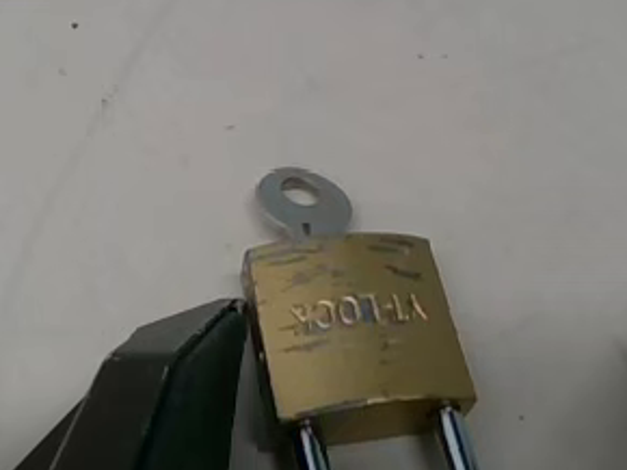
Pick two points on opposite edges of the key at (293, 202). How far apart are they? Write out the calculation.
Actual size ≈ 1.2 cm
Opposite edges: (258, 202), (349, 202)
Apparent size = 349 − 258 = 91 px
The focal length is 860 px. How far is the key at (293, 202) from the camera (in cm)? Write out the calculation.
Distance = focal length × actual size ÷ apparent size = 860 × 1.2 ÷ 91 = 11.3 cm
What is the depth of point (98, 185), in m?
0.111
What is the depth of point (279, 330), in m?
0.094
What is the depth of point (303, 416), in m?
0.089
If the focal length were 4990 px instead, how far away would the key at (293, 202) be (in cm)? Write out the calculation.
Distance = focal length × actual size ÷ apparent size = 4990 × 1.2 ÷ 91 = 65.8 cm
